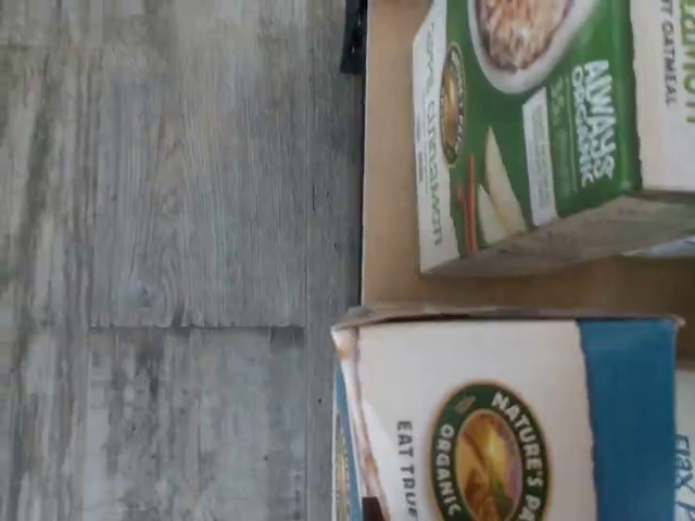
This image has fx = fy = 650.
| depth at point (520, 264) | 28 cm |
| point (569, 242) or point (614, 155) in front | Point (614, 155) |
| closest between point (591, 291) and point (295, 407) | Point (591, 291) |
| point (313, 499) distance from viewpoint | 41 cm |
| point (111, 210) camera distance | 41 cm |
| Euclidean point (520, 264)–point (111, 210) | 26 cm |
